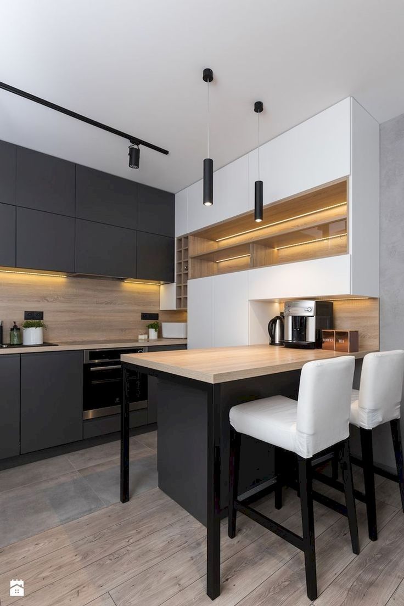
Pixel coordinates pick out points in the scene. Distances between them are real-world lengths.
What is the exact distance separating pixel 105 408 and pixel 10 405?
80 cm

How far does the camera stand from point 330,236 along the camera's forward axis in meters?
2.58

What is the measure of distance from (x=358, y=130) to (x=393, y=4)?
0.77 metres

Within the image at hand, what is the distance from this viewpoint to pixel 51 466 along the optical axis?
2.64 m

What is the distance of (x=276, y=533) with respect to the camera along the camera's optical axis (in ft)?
4.68

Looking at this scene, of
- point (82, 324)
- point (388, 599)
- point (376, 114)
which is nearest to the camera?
point (388, 599)

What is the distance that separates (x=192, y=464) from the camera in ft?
6.24

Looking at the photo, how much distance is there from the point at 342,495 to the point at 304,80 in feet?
8.68

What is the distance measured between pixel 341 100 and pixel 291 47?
641 mm

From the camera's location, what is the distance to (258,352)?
224 centimetres

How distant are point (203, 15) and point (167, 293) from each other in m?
2.84

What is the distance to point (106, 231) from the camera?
3428 millimetres

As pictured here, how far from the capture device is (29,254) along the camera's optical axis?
296cm

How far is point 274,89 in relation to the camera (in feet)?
7.25

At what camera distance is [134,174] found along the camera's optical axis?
3502mm

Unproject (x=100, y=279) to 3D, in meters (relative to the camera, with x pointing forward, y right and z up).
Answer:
(3.73, -1.13, 0.27)

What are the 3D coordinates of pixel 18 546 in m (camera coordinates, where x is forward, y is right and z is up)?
(1.68, -0.92, -1.22)

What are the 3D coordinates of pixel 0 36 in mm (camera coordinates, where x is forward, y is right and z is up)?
(1801, -1084, 1432)

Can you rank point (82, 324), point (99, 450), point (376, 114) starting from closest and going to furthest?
point (376, 114) < point (99, 450) < point (82, 324)

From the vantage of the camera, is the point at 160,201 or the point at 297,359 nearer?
the point at 297,359

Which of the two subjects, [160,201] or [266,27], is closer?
[266,27]

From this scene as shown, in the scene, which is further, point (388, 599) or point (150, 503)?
point (150, 503)

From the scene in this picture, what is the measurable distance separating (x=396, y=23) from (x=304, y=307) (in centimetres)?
170
